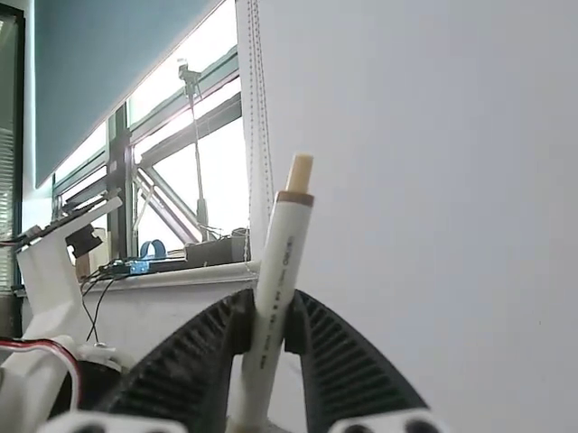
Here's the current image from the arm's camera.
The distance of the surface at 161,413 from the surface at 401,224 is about fifty-one centimetres.
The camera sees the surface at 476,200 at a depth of forty-nine centimetres.
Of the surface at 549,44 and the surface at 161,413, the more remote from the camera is the surface at 549,44.
